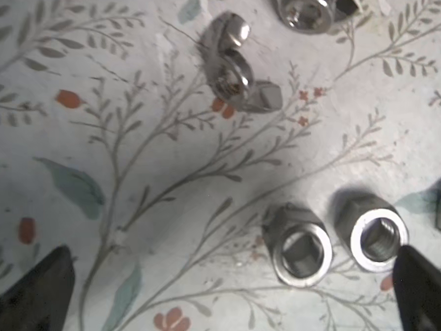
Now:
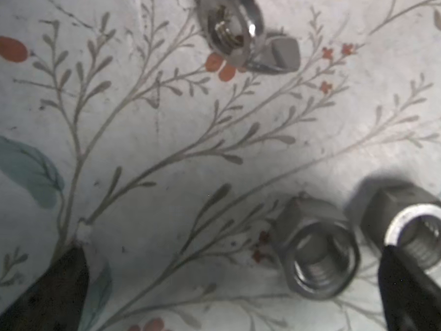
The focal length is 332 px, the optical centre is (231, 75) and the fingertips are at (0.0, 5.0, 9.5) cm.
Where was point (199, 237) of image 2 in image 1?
[209, 241]
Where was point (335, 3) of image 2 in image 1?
[307, 58]
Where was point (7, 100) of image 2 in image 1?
[65, 137]
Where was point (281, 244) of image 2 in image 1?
[273, 245]
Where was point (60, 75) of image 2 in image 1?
[104, 117]
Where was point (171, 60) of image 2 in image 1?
[186, 104]
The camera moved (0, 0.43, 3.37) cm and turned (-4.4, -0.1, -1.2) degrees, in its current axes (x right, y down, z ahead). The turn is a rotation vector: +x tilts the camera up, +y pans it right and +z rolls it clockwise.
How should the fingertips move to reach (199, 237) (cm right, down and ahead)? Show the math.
In image 1: (209, 241)
Lens distortion: small, but non-square pixels can throw off triangulation
Estimated depth: about 10.2 cm
Right of the camera: about -1.0 cm
Down from the camera: about 4.7 cm
Offset = (right, down, depth) - fingertips = (-1.0, 4.7, 10.2) - (0.0, 5.0, 9.5) = (-1.0, -0.3, 0.7) cm
Between the fingers? maybe
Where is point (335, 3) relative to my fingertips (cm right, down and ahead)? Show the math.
In image 1: (307, 58)
Lens distortion: small, but non-square pixels can throw off triangulation
Estimated depth: about 10.2 cm
Right of the camera = (x - centre x) * depth / focal length = (335 - 231) * 10.2 / 332 = 3.2 cm
Down from the camera = (y - centre y) * depth / focal length = (3 - 75) * 10.2 / 332 = -2.2 cm
Offset = (right, down, depth) - fingertips = (3.2, -2.2, 10.2) - (0.0, 5.0, 9.5) = (3.2, -7.2, 0.7) cm
Between the fingers? no
